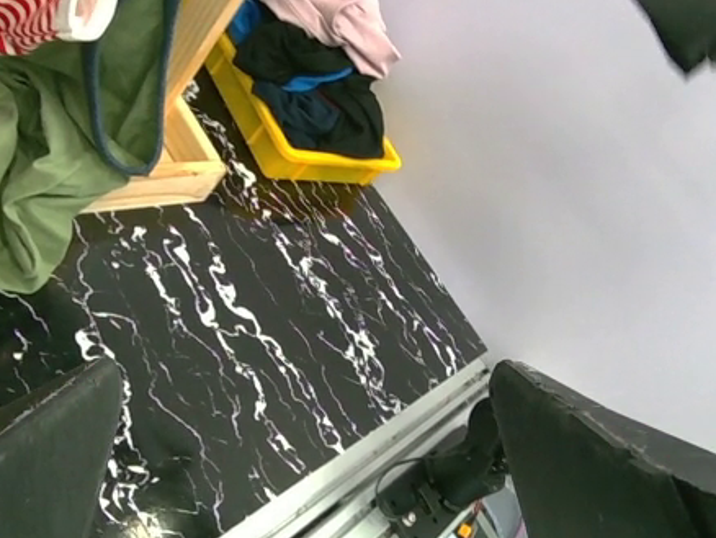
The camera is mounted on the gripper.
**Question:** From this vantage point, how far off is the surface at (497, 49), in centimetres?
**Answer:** 88.6 centimetres.

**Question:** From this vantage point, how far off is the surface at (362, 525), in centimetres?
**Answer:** 59.6 centimetres.

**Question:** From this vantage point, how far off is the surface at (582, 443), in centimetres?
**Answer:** 10.2 centimetres.

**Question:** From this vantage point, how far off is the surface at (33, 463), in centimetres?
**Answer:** 9.5 centimetres.

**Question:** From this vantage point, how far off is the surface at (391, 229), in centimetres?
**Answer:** 96.3 centimetres.

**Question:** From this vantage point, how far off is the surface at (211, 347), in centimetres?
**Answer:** 60.1 centimetres.

